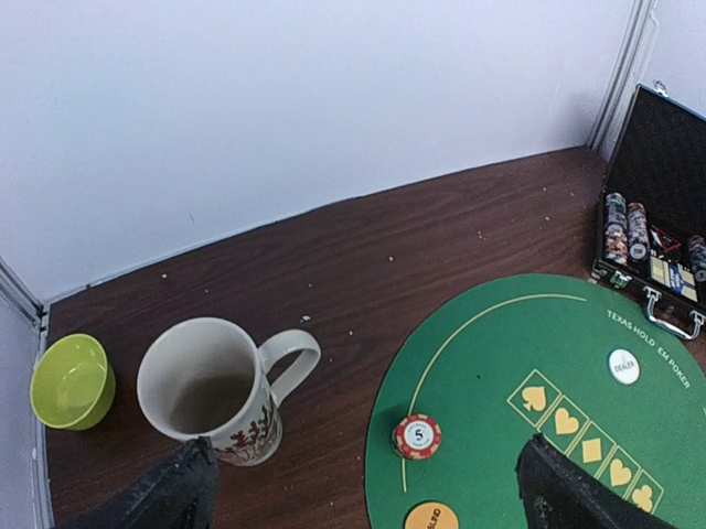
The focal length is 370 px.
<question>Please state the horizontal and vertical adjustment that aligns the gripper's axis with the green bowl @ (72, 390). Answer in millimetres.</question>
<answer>346mm to the left, then 175mm down</answer>
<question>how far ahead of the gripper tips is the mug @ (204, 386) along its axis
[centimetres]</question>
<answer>~17.1cm</answer>
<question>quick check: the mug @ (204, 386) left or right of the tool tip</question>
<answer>Left</answer>
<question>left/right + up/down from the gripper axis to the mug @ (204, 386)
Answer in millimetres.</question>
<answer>148mm to the left, then 134mm down</answer>
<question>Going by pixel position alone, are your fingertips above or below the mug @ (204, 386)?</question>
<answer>Below</answer>
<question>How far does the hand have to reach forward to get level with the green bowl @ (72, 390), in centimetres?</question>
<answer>~17.4cm</answer>
